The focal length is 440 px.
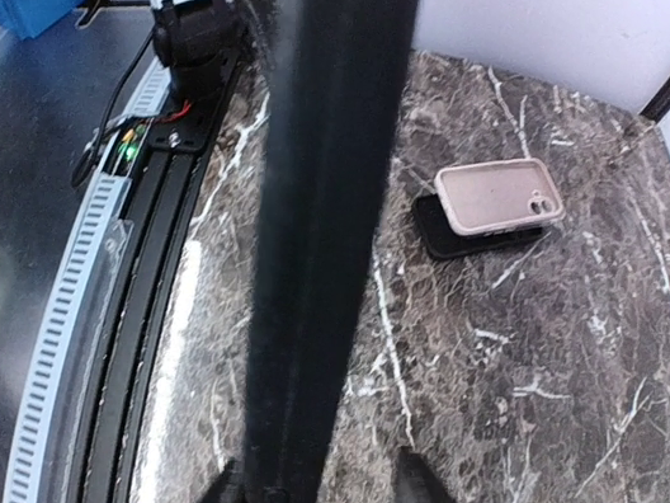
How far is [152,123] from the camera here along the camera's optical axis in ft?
1.547

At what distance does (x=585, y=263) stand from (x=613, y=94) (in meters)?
0.414

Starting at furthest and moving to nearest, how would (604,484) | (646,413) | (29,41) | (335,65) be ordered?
(29,41)
(646,413)
(604,484)
(335,65)

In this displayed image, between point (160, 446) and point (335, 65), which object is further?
point (160, 446)

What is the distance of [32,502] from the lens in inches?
11.09

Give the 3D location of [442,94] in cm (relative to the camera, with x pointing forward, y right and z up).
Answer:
(55.4, 14.6, 21.3)

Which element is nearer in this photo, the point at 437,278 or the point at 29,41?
the point at 437,278

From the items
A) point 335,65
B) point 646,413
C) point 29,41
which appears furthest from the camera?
point 29,41

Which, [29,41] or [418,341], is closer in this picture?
[418,341]

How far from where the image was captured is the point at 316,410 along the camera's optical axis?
0.048 meters

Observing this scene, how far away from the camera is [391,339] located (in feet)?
1.309

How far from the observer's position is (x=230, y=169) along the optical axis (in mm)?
459

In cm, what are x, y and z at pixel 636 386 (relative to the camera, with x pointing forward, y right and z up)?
(40.2, 34.8, -15.4)

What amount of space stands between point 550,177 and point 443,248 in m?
0.171

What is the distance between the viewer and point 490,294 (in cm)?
43.2

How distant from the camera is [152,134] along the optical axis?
18.21 inches

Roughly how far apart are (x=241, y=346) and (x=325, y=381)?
1.153 feet

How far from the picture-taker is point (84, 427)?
32.3 cm

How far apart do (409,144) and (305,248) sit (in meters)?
0.495

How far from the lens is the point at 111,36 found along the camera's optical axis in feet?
1.769

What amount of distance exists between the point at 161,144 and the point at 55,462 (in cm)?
35.2

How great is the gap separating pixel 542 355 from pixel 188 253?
0.375m

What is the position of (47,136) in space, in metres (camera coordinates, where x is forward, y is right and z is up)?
(0.450, -0.359, 0.145)
